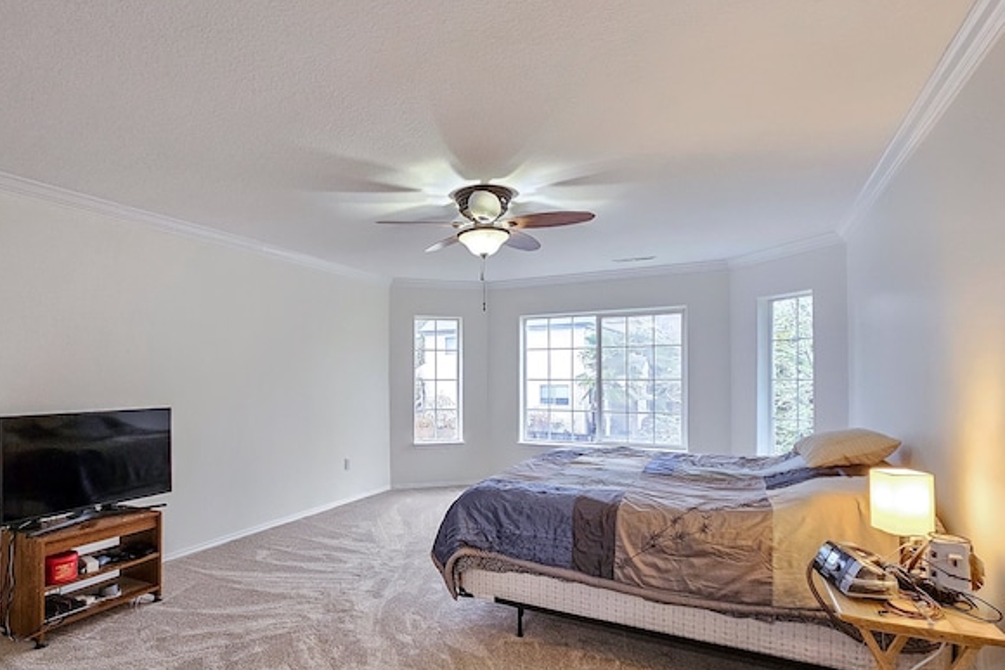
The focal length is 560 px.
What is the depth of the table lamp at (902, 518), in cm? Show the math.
Opposite edges: (902, 467), (902, 556)
Real span ≈ 31.8 cm
Span in the image = 556 - 467 = 89 px
Distance from the camera = focal length * real span / span in the image = 560 * 31.8 / 89 = 200.1 cm
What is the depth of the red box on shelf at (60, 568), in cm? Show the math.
Opposite edges: (62, 552), (62, 585)
Real span ≈ 17.6 cm
Span in the image = 585 - 552 = 33 px
Distance from the camera = focal length * real span / span in the image = 560 * 17.6 / 33 = 298.7 cm
